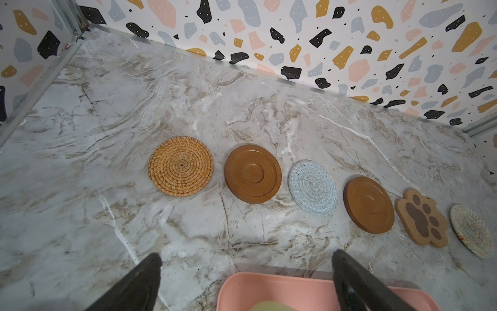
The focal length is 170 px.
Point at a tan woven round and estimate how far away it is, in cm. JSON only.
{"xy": [180, 163], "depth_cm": 30.5}
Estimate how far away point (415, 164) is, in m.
0.452
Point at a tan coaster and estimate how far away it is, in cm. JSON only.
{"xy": [425, 224], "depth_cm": 37.1}
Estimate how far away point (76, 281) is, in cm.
21.9
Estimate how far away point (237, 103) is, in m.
0.399
